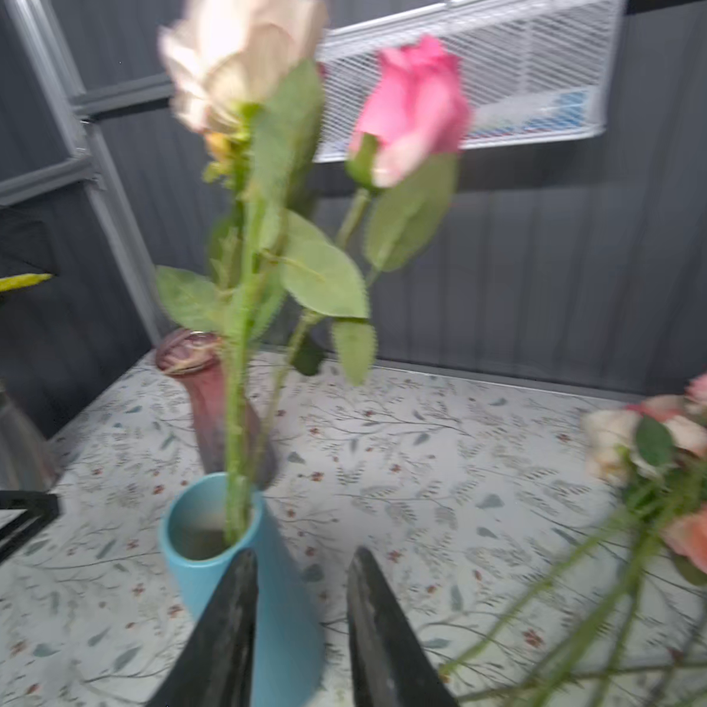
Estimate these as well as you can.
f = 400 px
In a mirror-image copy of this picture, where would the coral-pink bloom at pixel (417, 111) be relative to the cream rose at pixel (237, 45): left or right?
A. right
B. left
B
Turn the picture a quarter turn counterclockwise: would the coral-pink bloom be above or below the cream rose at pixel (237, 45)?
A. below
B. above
B
